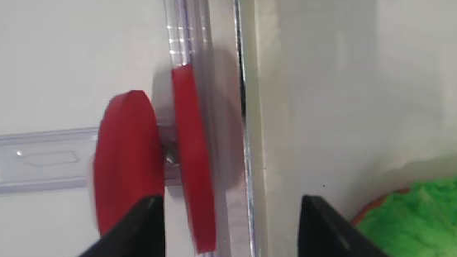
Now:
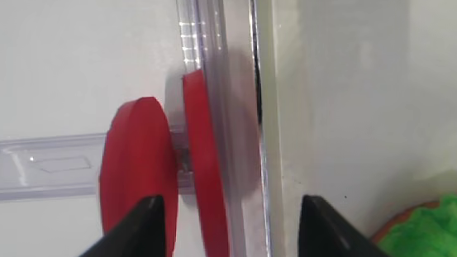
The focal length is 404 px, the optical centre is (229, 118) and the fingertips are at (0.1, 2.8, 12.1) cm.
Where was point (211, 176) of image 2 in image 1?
[200, 168]
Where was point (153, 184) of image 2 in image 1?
[142, 177]
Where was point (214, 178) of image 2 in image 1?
[202, 170]
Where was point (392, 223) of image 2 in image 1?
[367, 209]
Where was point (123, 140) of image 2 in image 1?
[114, 133]
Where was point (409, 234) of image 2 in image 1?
[382, 218]
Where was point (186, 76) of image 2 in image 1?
[174, 70]
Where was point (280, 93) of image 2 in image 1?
[262, 89]
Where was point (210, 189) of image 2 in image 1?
[198, 180]
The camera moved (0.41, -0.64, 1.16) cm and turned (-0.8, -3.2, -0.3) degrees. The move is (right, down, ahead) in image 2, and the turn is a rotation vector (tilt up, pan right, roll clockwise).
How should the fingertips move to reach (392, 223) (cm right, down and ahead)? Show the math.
Match in image 1: (367, 209)
Lens distortion: small
With the camera's turn undone = (367, 209) rotated by (0.8, 3.2, 0.3) degrees = (392, 206)
Parallax in y = 206 - 223 = -17 px
Pixels from centre = 206 - 118 = 88 px
Depth = (focal length * move down - pixels from centre * move ahead) / parallax = (404 * (-0.64) - 88 * 1.16) / (-17) = (-258.56 - 102.08) / (-17) = -360.64 / (-17) = 21.2 cm
Right of the camera = (x - centre x) * depth / focal length = (392 - 229) * 21.2 / 404 = 8.6 cm
Down from the camera = (y - centre y) * depth / focal length = (223 - 118) * 21.2 / 404 = 5.5 cm
From the fingertips = (right, down, depth) - fingertips = (8.6, 5.5, 21.2) - (0.1, 2.8, 12.1) = (8.5, 2.7, 9.1) cm
Is that point where the fingertips would close? no
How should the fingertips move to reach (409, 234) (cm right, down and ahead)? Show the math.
Match in image 1: (382, 218)
Lens distortion: small
With the camera's turn undone = (382, 218) rotated by (0.8, 3.2, 0.3) degrees = (407, 215)
Parallax in y = 215 - 234 = -19 px
Pixels from centre = 215 - 118 = 97 px
Depth = (focal length * move down - pixels from centre * move ahead) / parallax = (404 * (-0.64) - 97 * 1.16) / (-19) = (-258.56 - 112.52) / (-19) = -371.08 / (-19) = 19.5 cm
Right of the camera = (x - centre x) * depth / focal length = (409 - 229) * 19.5 / 404 = 8.7 cm
Down from the camera = (y - centre y) * depth / focal length = (234 - 118) * 19.5 / 404 = 5.6 cm
From the fingertips = (right, down, depth) - fingertips = (8.7, 5.6, 19.5) - (0.1, 2.8, 12.1) = (8.6, 2.8, 7.4) cm
Is that point where the fingertips would close? no
